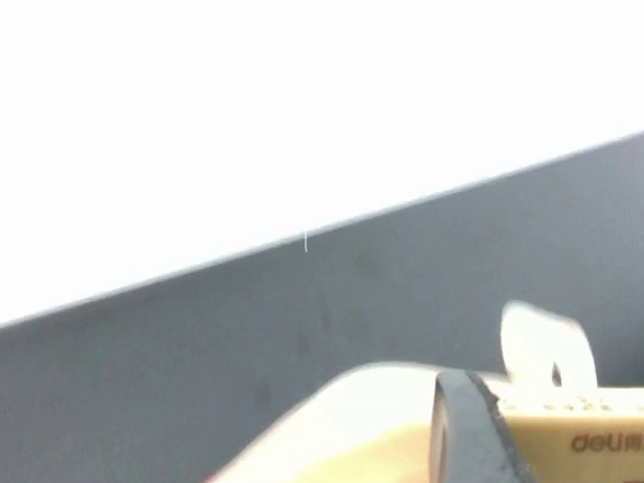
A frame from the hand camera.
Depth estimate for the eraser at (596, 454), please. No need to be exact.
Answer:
0.10 m
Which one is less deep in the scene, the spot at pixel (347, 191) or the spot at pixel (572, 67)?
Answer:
the spot at pixel (347, 191)
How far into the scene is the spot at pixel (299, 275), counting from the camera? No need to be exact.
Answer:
0.44 m
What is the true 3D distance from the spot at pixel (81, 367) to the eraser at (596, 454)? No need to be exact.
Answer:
0.31 m
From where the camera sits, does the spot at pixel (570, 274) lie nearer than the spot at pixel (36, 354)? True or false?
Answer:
false
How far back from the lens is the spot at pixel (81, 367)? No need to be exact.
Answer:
0.36 m
